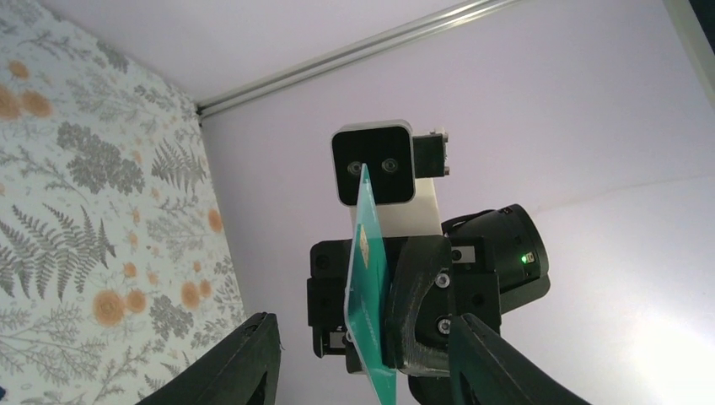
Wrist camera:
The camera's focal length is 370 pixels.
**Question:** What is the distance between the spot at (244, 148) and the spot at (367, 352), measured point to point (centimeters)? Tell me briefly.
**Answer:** Taking depth into account, the spot at (244, 148) and the spot at (367, 352) are 76.0 cm apart.

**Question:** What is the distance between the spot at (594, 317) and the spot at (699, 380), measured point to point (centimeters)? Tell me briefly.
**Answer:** Taking depth into account, the spot at (594, 317) and the spot at (699, 380) are 18.9 cm apart.

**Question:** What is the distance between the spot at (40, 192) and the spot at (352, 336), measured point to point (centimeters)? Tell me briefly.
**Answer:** Taking depth into account, the spot at (40, 192) and the spot at (352, 336) are 43.5 cm apart.

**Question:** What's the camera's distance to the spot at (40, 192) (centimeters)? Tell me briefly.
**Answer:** The spot at (40, 192) appears at a camera distance of 37.2 cm.

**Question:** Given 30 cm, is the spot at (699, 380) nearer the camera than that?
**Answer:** No

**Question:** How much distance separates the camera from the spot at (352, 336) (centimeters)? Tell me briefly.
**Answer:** Seen from the camera, the spot at (352, 336) lies at a depth of 9.0 cm.

